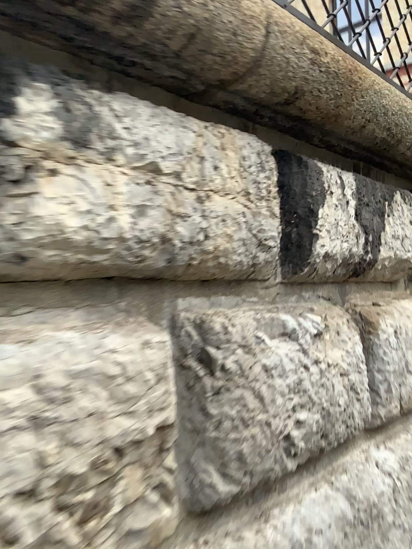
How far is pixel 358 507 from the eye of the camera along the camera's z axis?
4.13ft

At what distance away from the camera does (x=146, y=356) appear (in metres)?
0.83

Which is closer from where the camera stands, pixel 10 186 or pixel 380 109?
pixel 10 186

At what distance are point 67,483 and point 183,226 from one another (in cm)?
46

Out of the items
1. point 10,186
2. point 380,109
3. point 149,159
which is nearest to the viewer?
point 10,186

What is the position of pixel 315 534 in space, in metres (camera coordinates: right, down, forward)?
(0.24, 0.56, 1.12)

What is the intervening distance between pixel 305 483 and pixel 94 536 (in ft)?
2.09

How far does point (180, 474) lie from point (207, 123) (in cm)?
67

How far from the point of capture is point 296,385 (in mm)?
1143

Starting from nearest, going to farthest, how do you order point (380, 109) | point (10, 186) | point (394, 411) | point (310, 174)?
point (10, 186)
point (310, 174)
point (380, 109)
point (394, 411)

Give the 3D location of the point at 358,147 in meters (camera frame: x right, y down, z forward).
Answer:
(0.49, -0.41, 1.63)

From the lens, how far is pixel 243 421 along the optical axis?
997mm

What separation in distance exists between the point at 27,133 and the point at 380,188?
4.00 ft

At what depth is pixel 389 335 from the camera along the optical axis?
1.61 metres

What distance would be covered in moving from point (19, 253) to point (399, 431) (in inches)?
53.2

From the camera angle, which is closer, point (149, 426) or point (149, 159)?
point (149, 426)

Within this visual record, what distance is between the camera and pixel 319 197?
1.33m

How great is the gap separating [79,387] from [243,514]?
53 centimetres

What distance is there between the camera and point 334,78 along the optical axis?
120 centimetres

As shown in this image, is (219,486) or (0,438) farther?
(219,486)

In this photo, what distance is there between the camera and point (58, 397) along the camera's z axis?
695mm

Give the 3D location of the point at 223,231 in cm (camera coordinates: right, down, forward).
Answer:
(4, -9, 102)

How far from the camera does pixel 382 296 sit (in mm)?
1729
